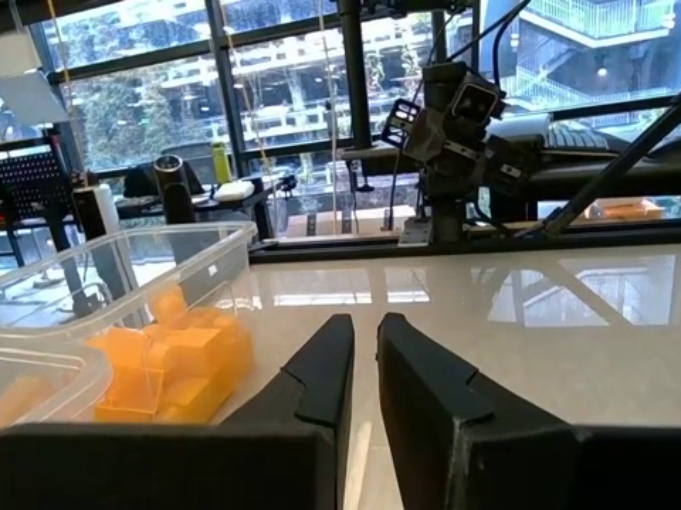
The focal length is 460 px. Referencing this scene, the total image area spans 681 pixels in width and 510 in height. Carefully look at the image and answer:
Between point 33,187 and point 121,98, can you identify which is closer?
point 33,187

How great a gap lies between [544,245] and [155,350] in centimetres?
60.4

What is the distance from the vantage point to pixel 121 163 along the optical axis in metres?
3.651

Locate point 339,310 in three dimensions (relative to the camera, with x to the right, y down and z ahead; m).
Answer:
(-0.002, 0.072, 0.594)

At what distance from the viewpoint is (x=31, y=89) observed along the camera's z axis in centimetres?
315.6

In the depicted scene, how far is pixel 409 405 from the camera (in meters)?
0.085

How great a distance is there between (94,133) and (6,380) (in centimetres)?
399.2

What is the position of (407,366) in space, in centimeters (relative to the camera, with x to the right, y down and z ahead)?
(1.2, 2.0, 8.3)

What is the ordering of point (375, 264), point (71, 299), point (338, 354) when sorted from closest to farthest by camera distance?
point (338, 354)
point (71, 299)
point (375, 264)

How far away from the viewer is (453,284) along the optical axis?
2.065 ft

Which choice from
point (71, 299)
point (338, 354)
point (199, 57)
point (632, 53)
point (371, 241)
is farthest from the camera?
point (199, 57)

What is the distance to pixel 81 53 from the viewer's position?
3.495 metres

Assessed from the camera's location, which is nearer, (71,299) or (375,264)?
(71,299)

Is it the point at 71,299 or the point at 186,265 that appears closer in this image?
the point at 186,265

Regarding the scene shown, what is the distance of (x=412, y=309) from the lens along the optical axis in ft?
1.875

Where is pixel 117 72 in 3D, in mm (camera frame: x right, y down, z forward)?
(-1757, -1433, 3504)

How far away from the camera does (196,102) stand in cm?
348.3

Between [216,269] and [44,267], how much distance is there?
0.549ft

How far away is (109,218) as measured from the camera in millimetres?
2119

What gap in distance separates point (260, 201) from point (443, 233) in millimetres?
1796

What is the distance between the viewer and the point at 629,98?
2.906 meters

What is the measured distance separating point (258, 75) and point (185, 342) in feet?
10.737

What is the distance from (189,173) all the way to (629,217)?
207.6cm
